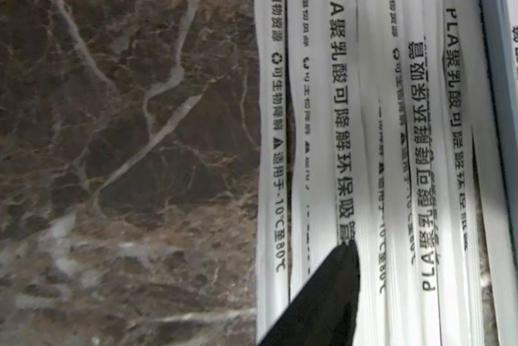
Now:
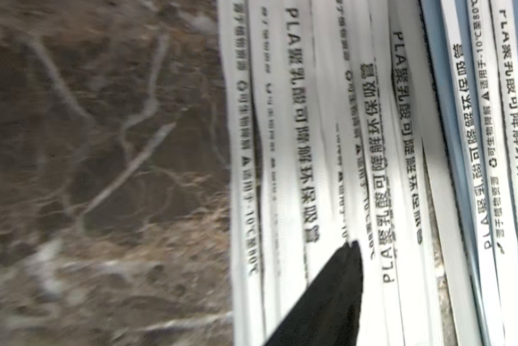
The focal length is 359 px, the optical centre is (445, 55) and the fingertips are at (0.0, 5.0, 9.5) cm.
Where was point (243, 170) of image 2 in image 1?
[274, 152]
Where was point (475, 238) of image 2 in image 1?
out of view
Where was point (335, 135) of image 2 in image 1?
[377, 121]
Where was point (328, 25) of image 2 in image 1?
out of view
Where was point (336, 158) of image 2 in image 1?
[378, 146]
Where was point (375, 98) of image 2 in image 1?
[423, 82]
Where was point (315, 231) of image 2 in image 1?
[351, 227]
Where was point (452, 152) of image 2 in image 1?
[506, 149]
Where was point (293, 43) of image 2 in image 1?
[336, 14]
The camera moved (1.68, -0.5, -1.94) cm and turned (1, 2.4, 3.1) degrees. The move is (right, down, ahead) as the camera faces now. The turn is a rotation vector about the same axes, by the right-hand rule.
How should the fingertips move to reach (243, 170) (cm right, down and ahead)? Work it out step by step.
Match in image 1: (274, 152)
Lens distortion: small
With the camera's turn undone = (274, 152) rotated by (-1, -2.4, -3.1) degrees = (260, 171)
Parallax in x = 260 − 243 = 17 px
Pixels from centre = 260 − 445 = -185 px
Depth = (focal length × move right − pixels from centre × move ahead) / parallax = (359 × 1.68 − (-185) × (-1.94)) / 17 = (603.12 − 358.9) / 17 = 244.22 / 17 = 14.4 cm
Right of the camera ≈ -8.1 cm
Down from the camera ≈ 4.3 cm
Offset = (right, down, depth) − fingertips = (-8.1, 4.3, 14.4) − (0.0, 5.0, 9.5) = (-8.1, -0.7, 4.9) cm
If I closed now, would that point be between the fingertips? no
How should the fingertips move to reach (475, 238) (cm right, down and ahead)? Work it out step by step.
Match in image 1: out of view, so can't triangulate
Depth ≈ 15.8 cm
Right of the camera ≈ 1.4 cm
Down from the camera ≈ 7.6 cm
Offset = (right, down, depth) − fingertips = (1.4, 7.6, 15.8) − (0.0, 5.0, 9.5) = (1.4, 2.6, 6.3) cm
If I closed now, would that point be between the fingertips? no
